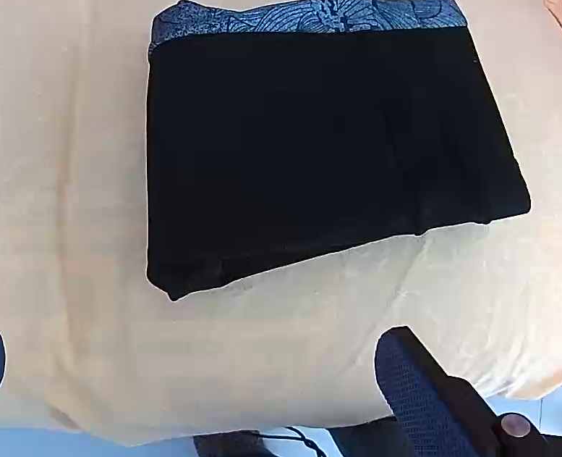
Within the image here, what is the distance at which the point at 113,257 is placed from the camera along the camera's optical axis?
0.356 meters

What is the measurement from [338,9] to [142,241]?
0.253 metres

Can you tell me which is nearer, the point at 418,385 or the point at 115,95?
the point at 418,385

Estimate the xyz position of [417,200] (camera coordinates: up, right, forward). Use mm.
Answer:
(18, 98, 307)

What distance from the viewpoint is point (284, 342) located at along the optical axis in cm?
35.3

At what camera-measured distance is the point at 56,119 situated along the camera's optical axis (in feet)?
1.233

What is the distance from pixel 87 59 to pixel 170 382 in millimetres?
319

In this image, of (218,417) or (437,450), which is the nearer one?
(437,450)

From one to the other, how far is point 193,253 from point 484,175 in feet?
0.725

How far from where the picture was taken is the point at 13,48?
0.380 metres

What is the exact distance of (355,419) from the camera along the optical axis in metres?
0.380

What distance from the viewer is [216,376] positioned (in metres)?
0.348

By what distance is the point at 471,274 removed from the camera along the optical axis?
0.376 metres

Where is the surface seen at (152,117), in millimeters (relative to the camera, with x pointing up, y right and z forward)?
(81, -93, 309)

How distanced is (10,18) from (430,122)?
0.441m

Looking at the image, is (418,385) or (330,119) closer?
(418,385)

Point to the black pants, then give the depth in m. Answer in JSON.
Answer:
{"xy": [321, 140], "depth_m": 0.314}

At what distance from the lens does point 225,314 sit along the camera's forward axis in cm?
35.0
